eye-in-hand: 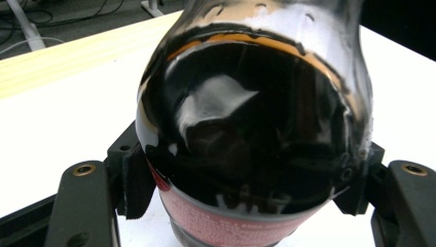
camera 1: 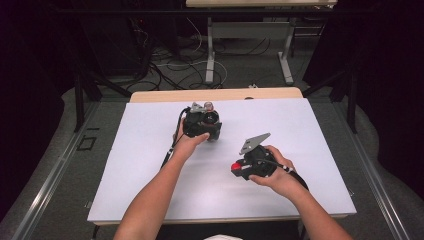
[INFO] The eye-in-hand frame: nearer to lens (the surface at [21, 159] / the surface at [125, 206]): The surface at [125, 206]
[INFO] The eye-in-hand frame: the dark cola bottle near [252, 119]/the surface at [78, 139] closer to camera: The dark cola bottle near [252, 119]
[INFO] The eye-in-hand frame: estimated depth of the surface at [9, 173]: 16.6 cm
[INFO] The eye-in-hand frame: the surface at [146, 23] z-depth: 33.5 cm
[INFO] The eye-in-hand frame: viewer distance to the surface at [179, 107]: 6.1 cm
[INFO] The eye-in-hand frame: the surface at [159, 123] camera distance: 6.4 cm
